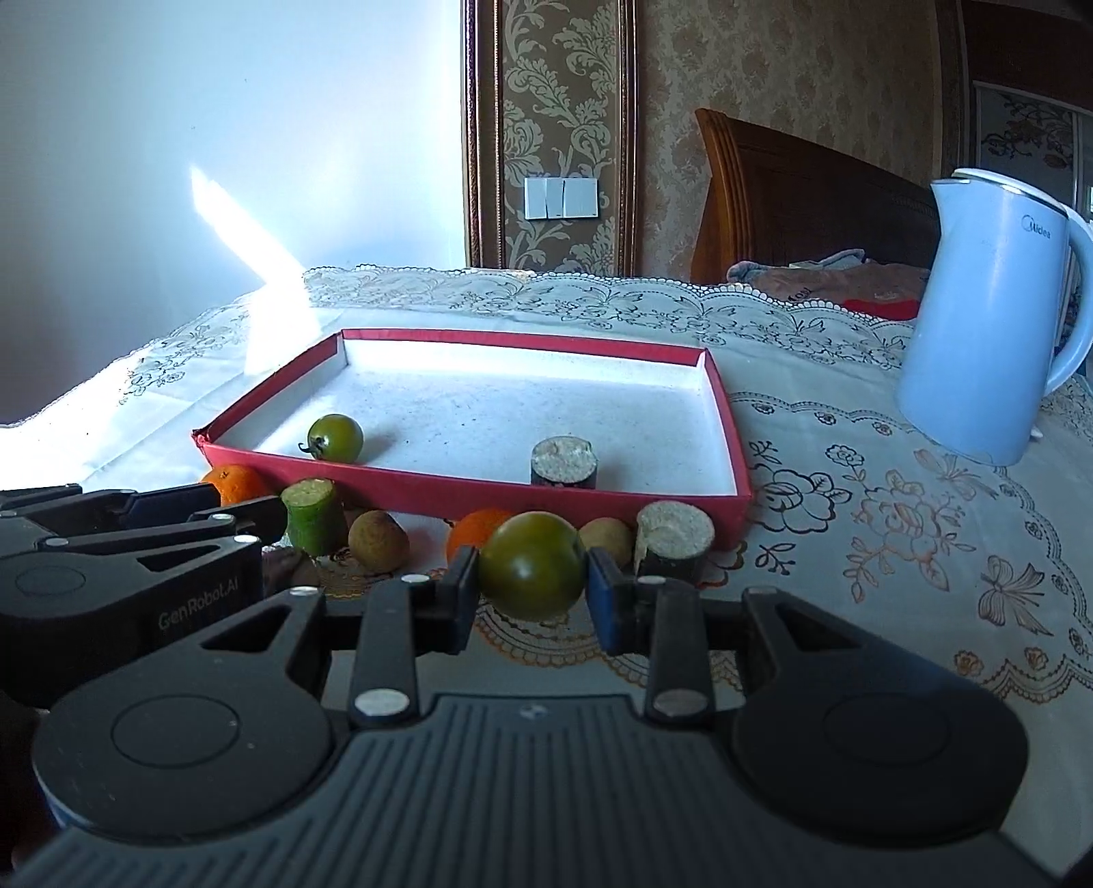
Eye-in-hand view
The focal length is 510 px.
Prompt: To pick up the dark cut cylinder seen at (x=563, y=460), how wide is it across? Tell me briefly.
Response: Just about 3.3 cm.

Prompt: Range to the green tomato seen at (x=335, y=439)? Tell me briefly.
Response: The green tomato seen at (x=335, y=439) sits about 28.6 cm away.

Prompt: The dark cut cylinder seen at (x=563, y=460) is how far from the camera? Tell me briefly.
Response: Roughly 25.5 cm from the viewpoint.

